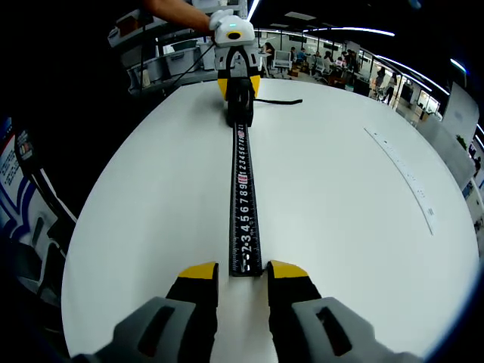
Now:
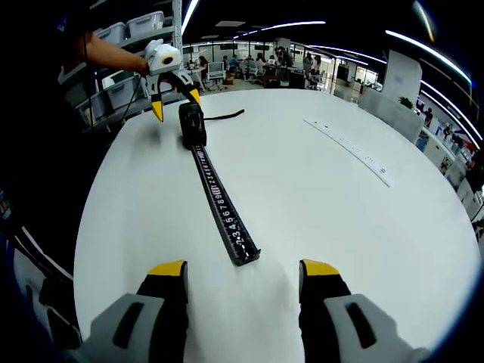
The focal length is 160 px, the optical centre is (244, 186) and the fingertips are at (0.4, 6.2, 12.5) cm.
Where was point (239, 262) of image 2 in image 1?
[234, 273]
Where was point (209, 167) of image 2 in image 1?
[245, 150]
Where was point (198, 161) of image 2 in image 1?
[235, 141]
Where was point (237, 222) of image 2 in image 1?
[252, 224]
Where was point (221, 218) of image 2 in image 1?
[236, 213]
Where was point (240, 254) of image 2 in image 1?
[239, 265]
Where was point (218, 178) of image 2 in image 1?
[250, 165]
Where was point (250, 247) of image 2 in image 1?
[255, 261]
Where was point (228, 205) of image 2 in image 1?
[250, 200]
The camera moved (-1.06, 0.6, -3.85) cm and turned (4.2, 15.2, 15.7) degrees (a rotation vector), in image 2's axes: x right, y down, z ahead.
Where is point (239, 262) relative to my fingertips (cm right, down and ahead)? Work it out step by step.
In image 1: (234, 273)
Lens distortion: too large to triangulate
Depth by eye ≈ 14.4 cm
Right of the camera ≈ -0.5 cm
Down from the camera ≈ 7.3 cm
Offset = (right, down, depth) − fingertips = (-0.5, 7.3, 14.4) − (0.4, 6.2, 12.5) = (-0.9, 1.1, 1.9) cm
Between the fingers? no
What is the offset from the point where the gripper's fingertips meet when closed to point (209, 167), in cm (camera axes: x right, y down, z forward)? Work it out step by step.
In image 1: (245, 150)
Lens distortion: small
With the camera's turn undone = (245, 150) rotated by (-4.2, -15.2, -15.7) degrees = (194, 168)
Parallax in x = 194 − 209 = -15 px
Pixels from centre = 194 − 244 = -50 px
Depth = (focal length × move right − pixels from centre × move ahead) ÷ parallax = (160 × (-1.06) − (-50) × (-3.85)) ÷ (-15) = (-169.6 − 192.5) ÷ (-15) = -362.1 ÷ (-15) = 24.1 cm
Right of the camera ≈ -5.4 cm
Down from the camera ≈ -3.0 cm
Offset = (right, down, depth) − fingertips = (-5.4, -3.0, 24.1) − (0.4, 6.2, 12.5) = (-5.8, -9.2, 11.6) cm
Between the fingers? no
